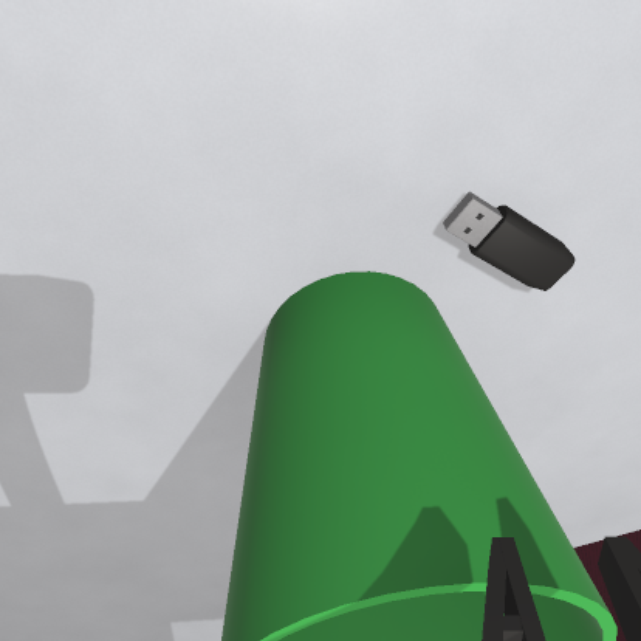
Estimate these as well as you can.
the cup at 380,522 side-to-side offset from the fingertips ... Left by 1.1 inches
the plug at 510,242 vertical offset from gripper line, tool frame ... Up by 0.6 inches
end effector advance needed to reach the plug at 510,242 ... 4.2 inches
